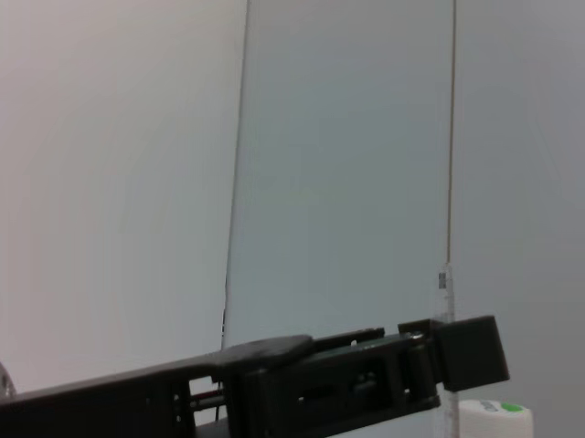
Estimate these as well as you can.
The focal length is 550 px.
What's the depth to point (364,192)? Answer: 0.637 m.
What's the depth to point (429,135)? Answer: 0.575 m.
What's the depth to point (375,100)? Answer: 0.642 m.
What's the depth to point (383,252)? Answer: 0.604 m.
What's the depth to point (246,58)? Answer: 0.869 m.
